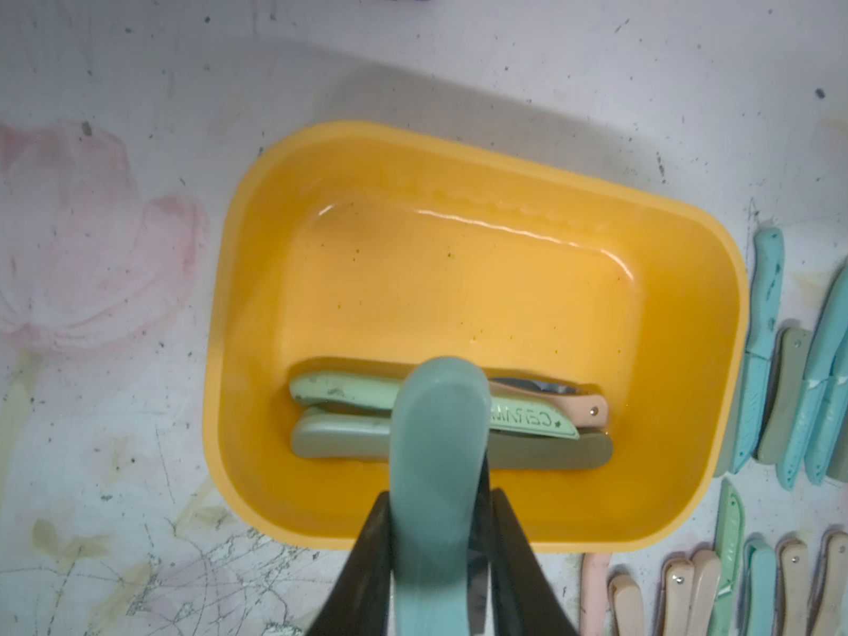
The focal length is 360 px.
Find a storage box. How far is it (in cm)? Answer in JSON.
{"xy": [435, 264], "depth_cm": 20.8}
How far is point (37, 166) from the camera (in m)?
0.17
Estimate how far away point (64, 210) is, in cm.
17.4
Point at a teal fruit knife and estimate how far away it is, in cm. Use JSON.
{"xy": [438, 434], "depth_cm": 8.5}
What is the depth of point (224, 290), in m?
0.13
